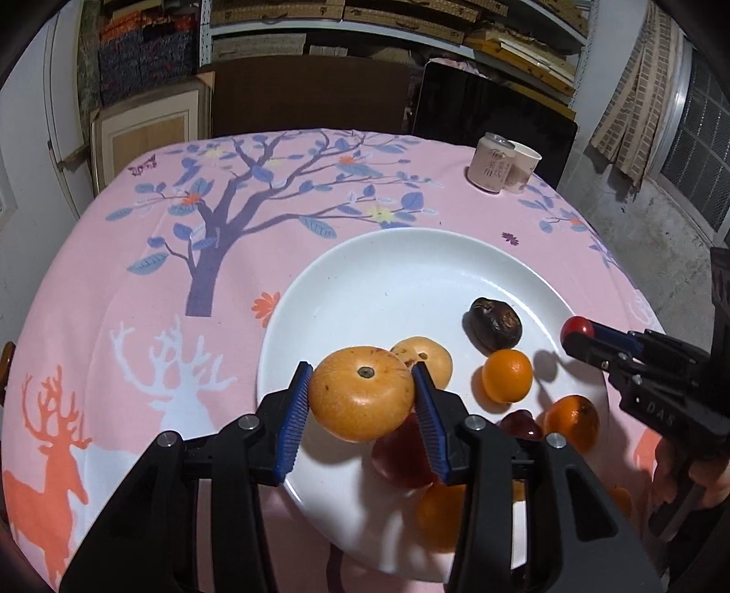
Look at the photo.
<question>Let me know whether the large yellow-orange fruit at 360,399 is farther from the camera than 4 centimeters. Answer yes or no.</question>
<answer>yes</answer>
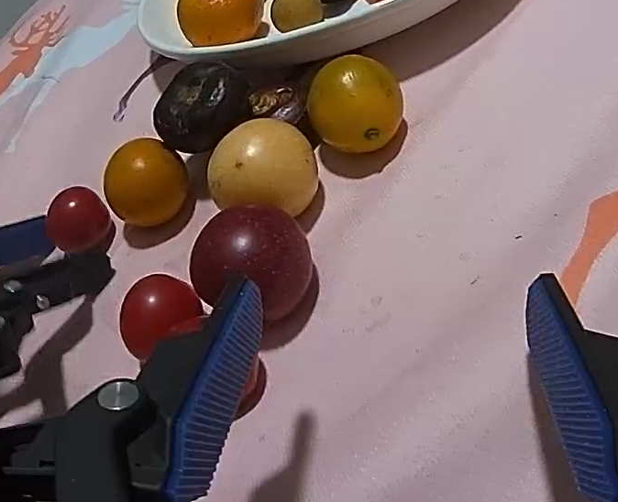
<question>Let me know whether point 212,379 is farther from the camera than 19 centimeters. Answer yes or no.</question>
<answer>no</answer>
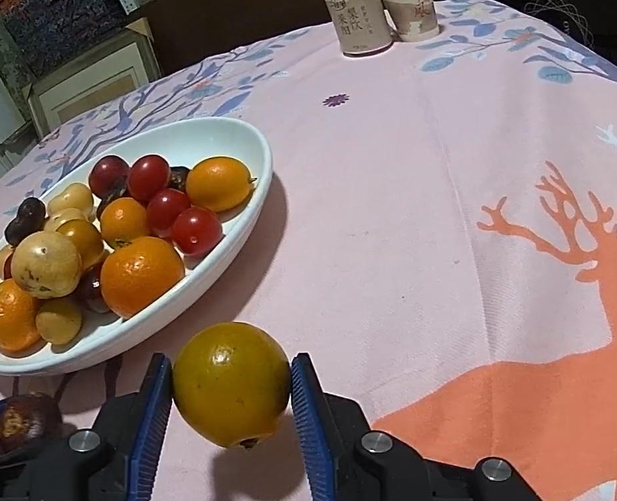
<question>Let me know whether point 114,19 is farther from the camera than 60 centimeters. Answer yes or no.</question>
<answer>yes</answer>
